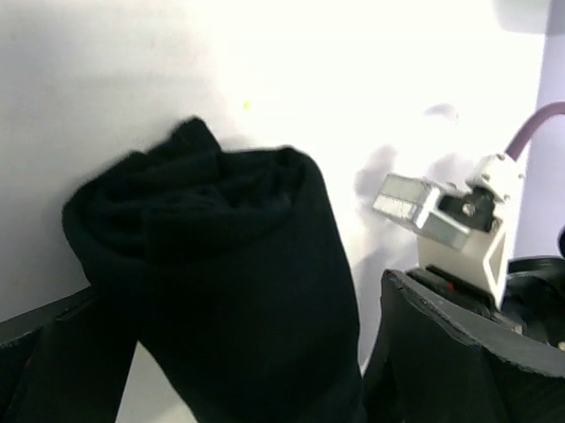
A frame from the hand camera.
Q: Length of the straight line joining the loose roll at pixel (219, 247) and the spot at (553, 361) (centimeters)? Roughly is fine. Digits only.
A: 8
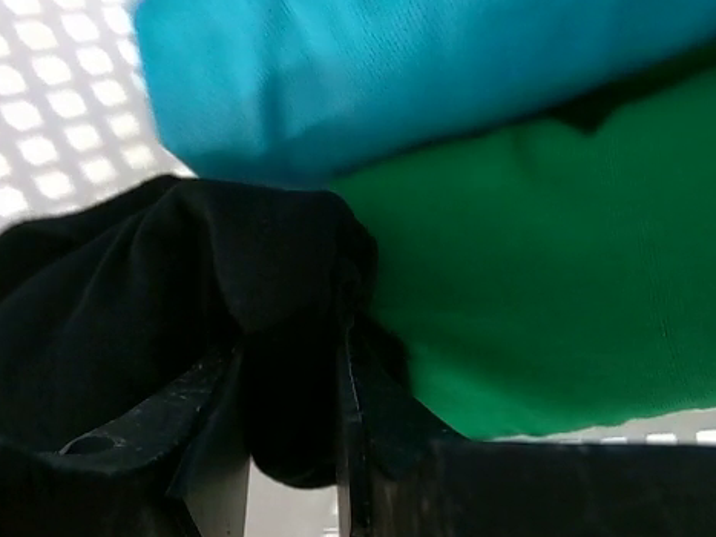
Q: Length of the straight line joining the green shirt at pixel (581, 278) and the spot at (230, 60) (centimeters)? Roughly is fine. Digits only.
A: 10
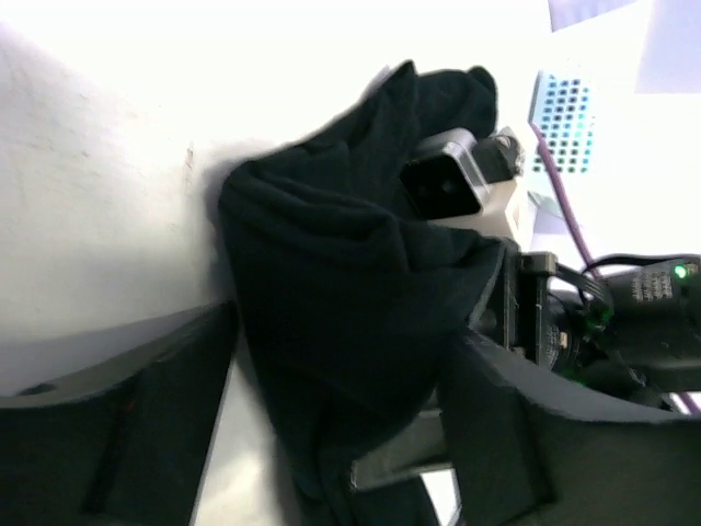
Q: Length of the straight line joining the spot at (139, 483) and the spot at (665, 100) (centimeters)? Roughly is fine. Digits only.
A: 94
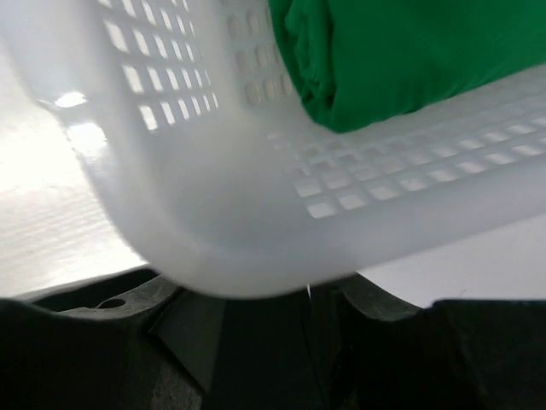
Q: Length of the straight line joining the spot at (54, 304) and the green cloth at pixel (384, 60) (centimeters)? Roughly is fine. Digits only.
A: 21
